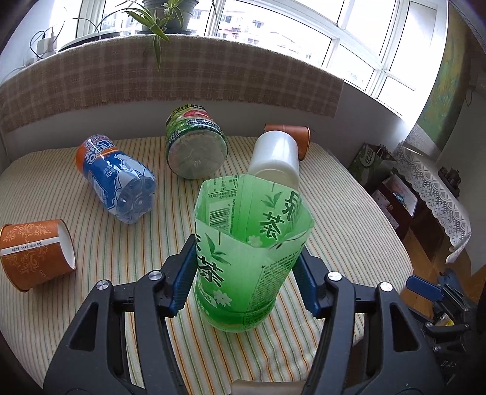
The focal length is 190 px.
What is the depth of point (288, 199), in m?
0.11
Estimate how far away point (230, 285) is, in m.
0.10
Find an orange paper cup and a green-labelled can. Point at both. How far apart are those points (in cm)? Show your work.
Orange paper cup: pixel (301, 133), depth ≈ 33.0 cm
Green-labelled can: pixel (196, 148), depth ≈ 23.3 cm
Offset in the image plane ≈ 17.9 cm
Depth offset = 33.0 - 23.3 = 9.7 cm
Total distance = √(offset in the image plane² + depth offset²) = √(17.9² + 9.7²) = 20.4 cm
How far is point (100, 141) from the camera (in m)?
0.19
